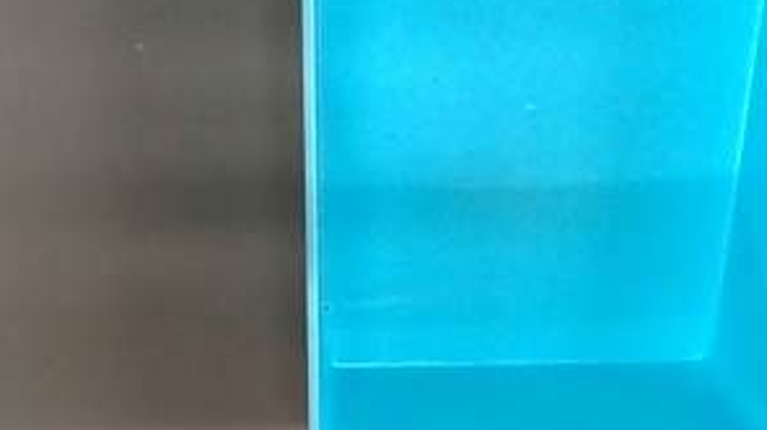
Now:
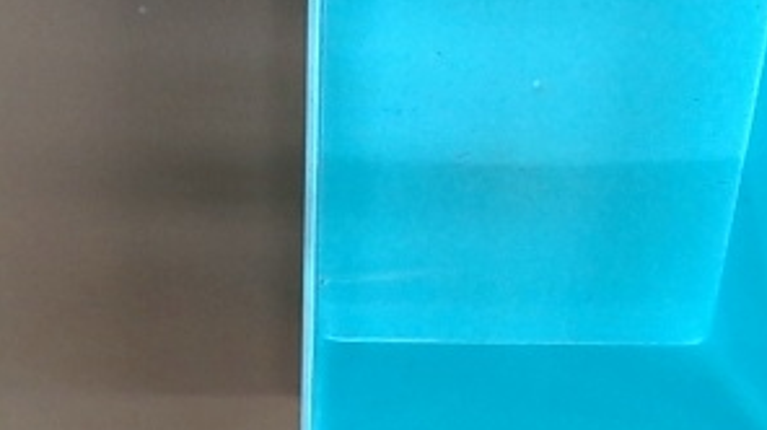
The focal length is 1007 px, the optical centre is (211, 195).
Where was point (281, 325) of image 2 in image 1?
[286, 352]
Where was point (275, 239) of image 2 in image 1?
[278, 268]
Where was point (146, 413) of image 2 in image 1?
out of view
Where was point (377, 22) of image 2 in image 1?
[371, 51]
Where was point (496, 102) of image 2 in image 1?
[491, 126]
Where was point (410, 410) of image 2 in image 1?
out of view
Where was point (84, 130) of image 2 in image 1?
[85, 166]
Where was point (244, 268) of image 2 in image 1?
[248, 297]
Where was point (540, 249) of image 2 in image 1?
[540, 270]
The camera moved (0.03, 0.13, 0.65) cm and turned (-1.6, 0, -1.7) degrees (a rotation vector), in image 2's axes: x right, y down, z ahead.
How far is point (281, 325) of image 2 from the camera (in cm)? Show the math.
In image 1: (286, 352)
Lens distortion: small
Corrected for the turn = (286, 352) rotated by (1.6, 0, 1.7) degrees = (281, 325)
Shift in x = 281 - 281 = 0 px, too small to triangulate
Estimated depth ≈ 56.9 cm
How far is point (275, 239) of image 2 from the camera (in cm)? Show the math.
In image 1: (278, 268)
Lens distortion: small
Corrected for the turn = (278, 268) rotated by (1.6, 0, 1.7) degrees = (276, 242)
Shift in y = 242 - 239 = 3 px, too small to triangulate
Estimated depth ≈ 55.0 cm
